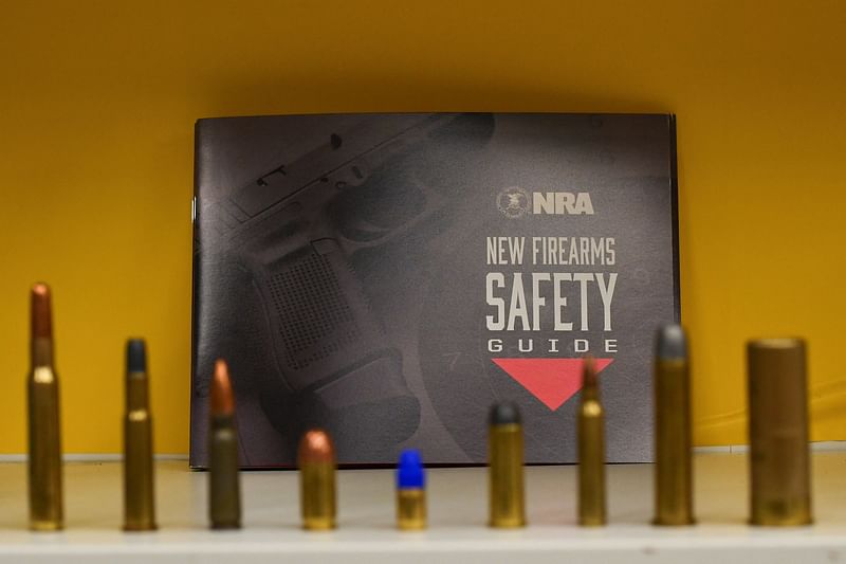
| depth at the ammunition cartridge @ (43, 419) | 21.8 in |
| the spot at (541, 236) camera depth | 30.3 in |
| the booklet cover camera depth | 30.1 in |
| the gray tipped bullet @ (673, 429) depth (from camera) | 21.3 in |
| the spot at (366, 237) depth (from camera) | 30.2 in |
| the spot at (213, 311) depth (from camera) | 30.0 in |
